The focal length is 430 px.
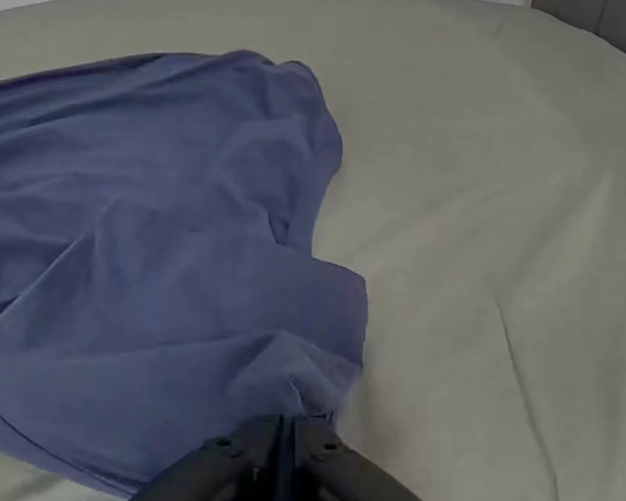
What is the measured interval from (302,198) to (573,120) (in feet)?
1.153

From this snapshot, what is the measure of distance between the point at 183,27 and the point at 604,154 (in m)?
0.595

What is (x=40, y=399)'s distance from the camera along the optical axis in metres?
0.165

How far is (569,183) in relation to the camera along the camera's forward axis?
1.118 ft

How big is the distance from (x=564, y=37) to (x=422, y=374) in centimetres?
76.9

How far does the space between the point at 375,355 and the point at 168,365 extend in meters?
0.108

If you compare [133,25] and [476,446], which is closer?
[476,446]

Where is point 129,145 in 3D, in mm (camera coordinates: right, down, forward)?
(-151, -87, 323)

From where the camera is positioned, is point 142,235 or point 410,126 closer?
point 142,235

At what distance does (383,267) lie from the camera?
10.48 inches

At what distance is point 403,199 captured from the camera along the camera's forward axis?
311mm

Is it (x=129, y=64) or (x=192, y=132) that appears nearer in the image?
(x=192, y=132)

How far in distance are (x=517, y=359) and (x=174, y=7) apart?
30.36 inches

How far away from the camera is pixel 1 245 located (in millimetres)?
238

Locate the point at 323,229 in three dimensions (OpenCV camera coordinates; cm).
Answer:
(0.7, -1.4, 28.5)

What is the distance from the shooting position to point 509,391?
0.693 feet

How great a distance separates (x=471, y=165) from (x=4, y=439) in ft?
1.245

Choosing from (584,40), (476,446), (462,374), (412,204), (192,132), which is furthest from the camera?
(584,40)

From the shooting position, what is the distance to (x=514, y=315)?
0.245 metres

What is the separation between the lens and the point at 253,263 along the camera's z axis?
9.24 inches

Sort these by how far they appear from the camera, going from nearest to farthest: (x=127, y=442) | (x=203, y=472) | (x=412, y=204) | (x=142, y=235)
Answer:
(x=203, y=472)
(x=127, y=442)
(x=142, y=235)
(x=412, y=204)

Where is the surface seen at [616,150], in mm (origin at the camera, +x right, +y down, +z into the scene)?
(337, -106, 386)

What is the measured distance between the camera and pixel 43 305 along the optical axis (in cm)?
20.1
